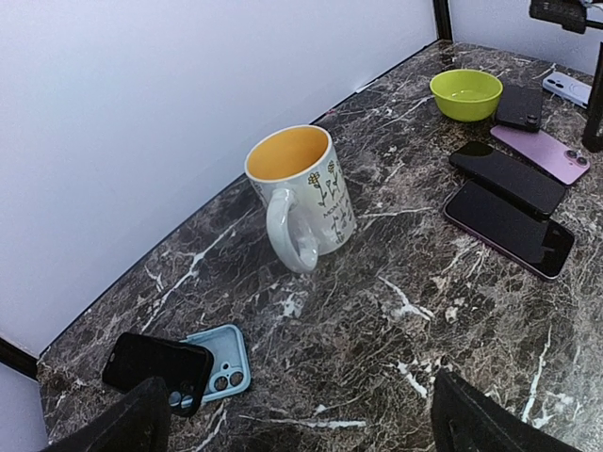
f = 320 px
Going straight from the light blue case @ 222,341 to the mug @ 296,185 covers 179 millimeters.
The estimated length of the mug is 137 millimeters.
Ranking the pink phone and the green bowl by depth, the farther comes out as the green bowl.
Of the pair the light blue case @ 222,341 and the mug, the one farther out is the light blue case.
